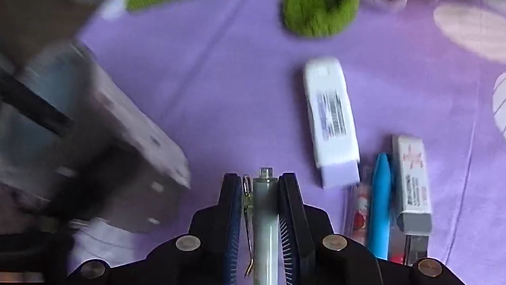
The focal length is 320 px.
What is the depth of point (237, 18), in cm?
25.8
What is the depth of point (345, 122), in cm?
16.7
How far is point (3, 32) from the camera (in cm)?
163.8
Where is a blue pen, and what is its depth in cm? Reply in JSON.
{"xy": [381, 180], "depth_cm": 14.5}
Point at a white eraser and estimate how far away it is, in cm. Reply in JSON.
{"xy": [333, 134], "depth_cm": 16.5}
